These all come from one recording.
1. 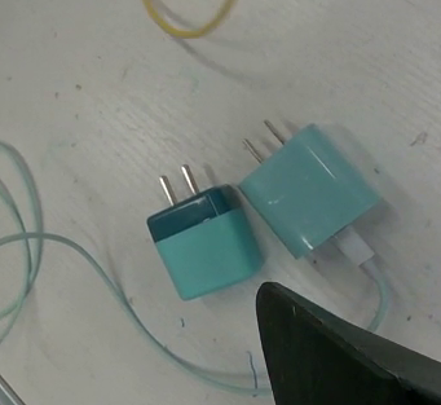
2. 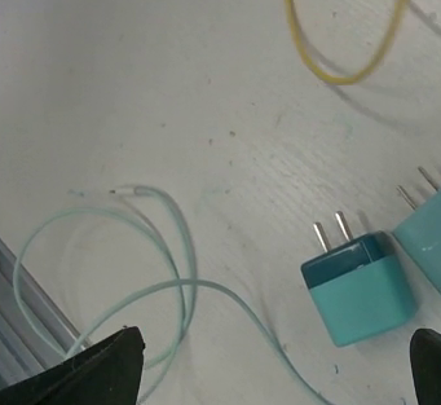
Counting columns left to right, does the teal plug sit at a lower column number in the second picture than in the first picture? No.
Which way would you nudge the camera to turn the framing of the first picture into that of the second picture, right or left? Left.
